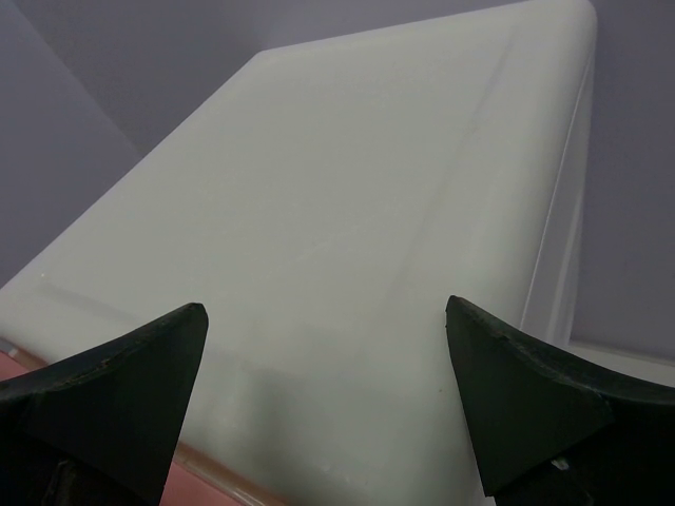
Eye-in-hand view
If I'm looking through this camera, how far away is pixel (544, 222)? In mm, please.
That's 181 mm.
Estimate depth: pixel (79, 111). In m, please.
Roughly 0.661 m from the viewpoint.
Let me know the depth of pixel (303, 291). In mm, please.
Its depth is about 188 mm.
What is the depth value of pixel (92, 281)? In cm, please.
Approximately 25.3 cm.
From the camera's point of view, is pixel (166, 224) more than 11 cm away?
Yes.
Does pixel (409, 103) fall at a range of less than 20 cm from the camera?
No.
